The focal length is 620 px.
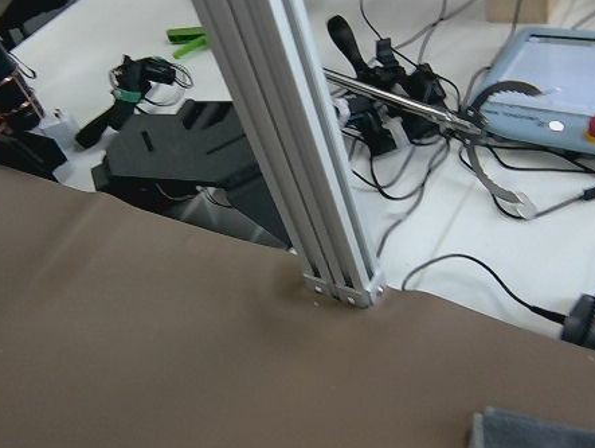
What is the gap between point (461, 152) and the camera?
0.789 meters

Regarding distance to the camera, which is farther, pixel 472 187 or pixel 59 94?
pixel 59 94

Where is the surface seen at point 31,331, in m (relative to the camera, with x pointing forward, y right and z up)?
(0.647, -0.277, -0.112)

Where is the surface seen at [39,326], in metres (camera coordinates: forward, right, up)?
(0.650, -0.269, -0.106)

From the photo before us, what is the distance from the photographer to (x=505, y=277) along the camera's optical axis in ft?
2.117

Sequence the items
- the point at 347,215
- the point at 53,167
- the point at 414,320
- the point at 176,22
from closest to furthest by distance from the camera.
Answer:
the point at 347,215, the point at 414,320, the point at 53,167, the point at 176,22

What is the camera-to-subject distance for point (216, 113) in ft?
2.583

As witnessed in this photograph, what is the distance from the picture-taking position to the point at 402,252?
708 millimetres

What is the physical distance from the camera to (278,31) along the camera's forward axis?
1.161 feet

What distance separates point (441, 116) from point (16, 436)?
57.0 centimetres

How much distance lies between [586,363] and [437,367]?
106 millimetres

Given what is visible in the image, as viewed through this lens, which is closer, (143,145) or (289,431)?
(289,431)

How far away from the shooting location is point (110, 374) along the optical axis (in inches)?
22.78

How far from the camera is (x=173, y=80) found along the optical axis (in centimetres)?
99.7

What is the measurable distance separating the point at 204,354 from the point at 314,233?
6.34 inches

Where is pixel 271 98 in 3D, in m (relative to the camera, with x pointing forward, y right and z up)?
(0.401, -0.017, 0.081)

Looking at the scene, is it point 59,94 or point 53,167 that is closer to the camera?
point 53,167

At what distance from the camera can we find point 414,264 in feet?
2.269

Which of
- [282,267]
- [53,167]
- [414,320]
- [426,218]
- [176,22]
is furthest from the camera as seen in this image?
[176,22]

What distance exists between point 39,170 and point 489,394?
0.664 m

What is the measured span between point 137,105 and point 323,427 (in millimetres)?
721

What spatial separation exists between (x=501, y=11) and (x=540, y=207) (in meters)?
0.393

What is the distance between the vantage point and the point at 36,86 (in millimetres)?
1272
